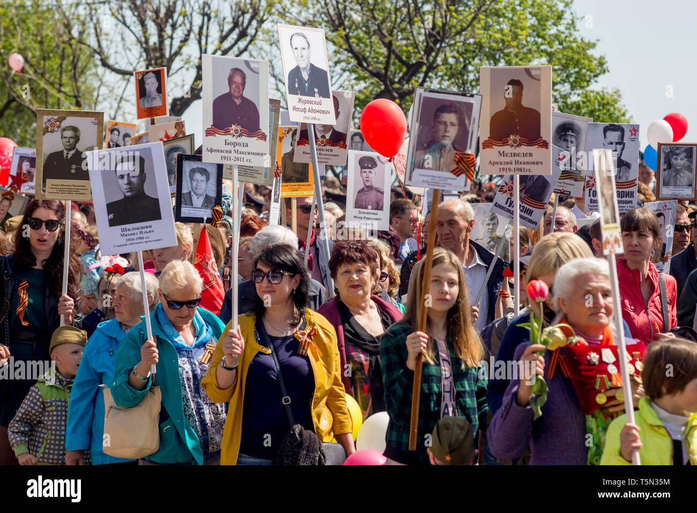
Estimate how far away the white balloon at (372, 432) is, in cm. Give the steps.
Endpoints: (382, 411), (382, 452)
Real size ~ 22.0 cm
Apparent size = 452 - 411 = 41 px
Focal length ~ 850 px
Depth = focal length * real size / apparent size = 850 * 22.0 / 41 = 456.1 cm
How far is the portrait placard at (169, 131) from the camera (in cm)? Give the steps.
Endpoints: (148, 134), (185, 128)
Real size ~ 34.4 cm
Apparent size = sqrt((185 - 148)**2 + (134 - 128)**2) = 37 px
Depth = focal length * real size / apparent size = 850 * 34.4 / 37 = 790.3 cm
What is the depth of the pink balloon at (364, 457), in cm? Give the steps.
Endpoints: (345, 459), (386, 459)
Real size ~ 19.7 cm
Apparent size = 386 - 345 = 41 px
Depth = focal length * real size / apparent size = 850 * 19.7 / 41 = 408.4 cm
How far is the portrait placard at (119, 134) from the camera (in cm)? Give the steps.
Endpoints: (106, 134), (135, 134)
Real size ~ 29.6 cm
Apparent size = 135 - 106 = 29 px
Depth = focal length * real size / apparent size = 850 * 29.6 / 29 = 867.6 cm
